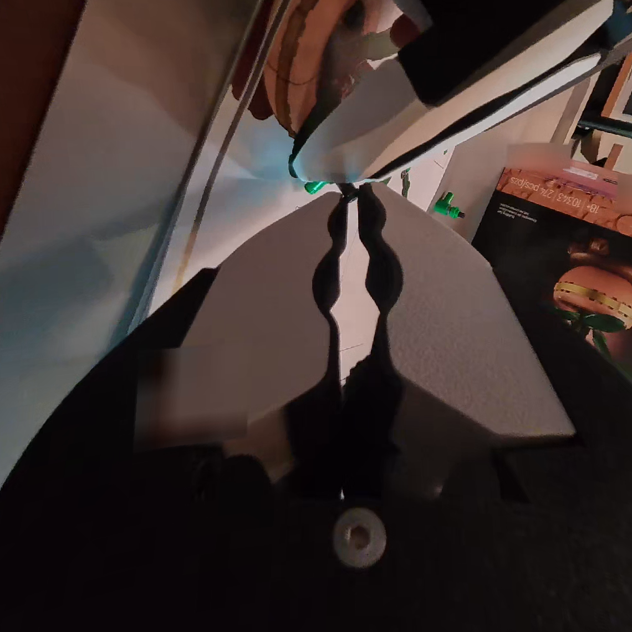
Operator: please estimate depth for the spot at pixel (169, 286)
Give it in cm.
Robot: 12.2 cm.
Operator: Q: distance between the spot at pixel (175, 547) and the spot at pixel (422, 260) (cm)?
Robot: 6.5 cm.
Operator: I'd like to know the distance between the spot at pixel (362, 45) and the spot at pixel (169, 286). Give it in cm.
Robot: 9.1 cm.
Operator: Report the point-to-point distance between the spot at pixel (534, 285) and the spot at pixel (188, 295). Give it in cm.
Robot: 35.6 cm.
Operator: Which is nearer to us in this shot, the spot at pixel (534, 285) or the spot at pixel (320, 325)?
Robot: The spot at pixel (320, 325).
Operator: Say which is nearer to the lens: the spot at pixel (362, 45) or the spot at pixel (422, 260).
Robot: The spot at pixel (422, 260).
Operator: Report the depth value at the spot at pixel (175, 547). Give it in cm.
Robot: 5.6 cm.
